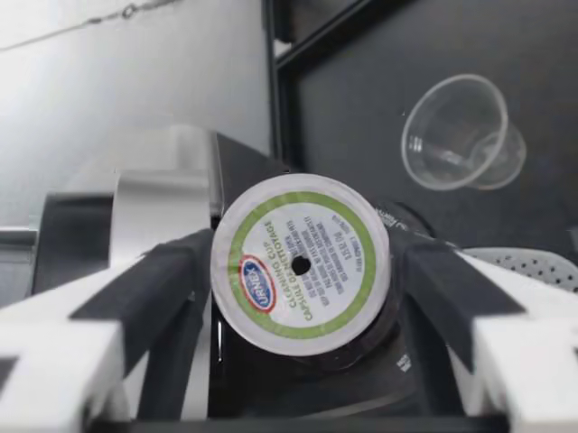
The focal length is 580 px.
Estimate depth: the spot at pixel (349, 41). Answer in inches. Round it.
Looking through the camera, the spot at pixel (349, 41) is about 29 inches away.
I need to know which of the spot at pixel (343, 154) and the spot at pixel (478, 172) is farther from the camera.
Comparing the spot at pixel (478, 172) and the spot at pixel (343, 154), the more distant object is the spot at pixel (343, 154).
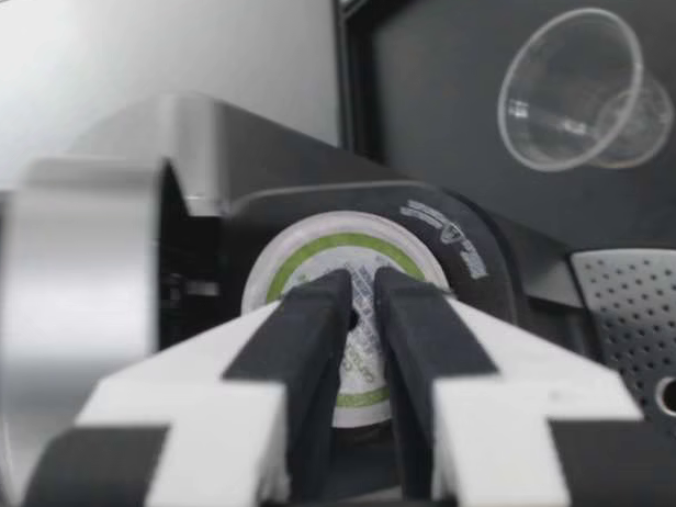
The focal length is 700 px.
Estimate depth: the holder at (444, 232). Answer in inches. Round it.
Looking through the camera, the holder at (444, 232) is about 7 inches away.
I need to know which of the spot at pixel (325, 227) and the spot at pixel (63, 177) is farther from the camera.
Comparing the spot at pixel (63, 177) and the spot at pixel (325, 227), the more distant object is the spot at pixel (63, 177).
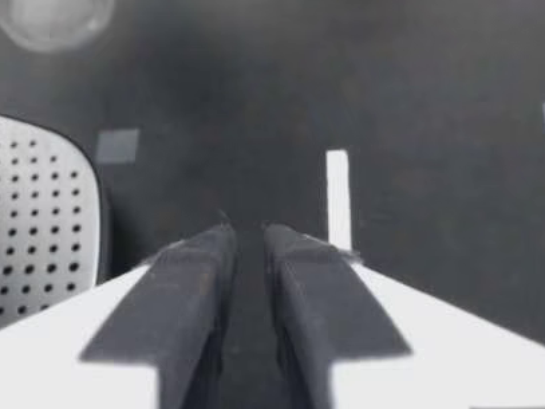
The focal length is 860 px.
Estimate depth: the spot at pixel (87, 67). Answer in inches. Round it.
Looking through the camera, the spot at pixel (87, 67) is about 18 inches away.
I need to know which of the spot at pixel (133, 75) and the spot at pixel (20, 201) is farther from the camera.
Comparing the spot at pixel (20, 201) and the spot at pixel (133, 75), the more distant object is the spot at pixel (133, 75).
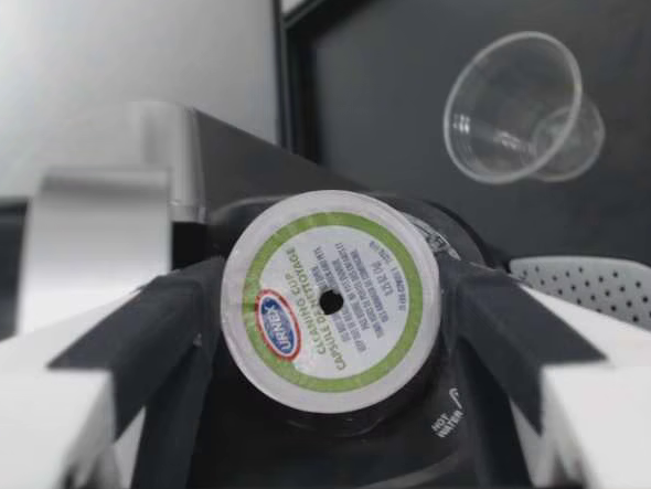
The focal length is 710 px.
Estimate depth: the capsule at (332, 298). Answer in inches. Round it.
Looking through the camera, the capsule at (332, 298) is about 5 inches away.
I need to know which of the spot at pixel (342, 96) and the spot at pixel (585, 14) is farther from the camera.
Comparing the spot at pixel (585, 14) and the spot at pixel (342, 96), the more distant object is the spot at pixel (342, 96).
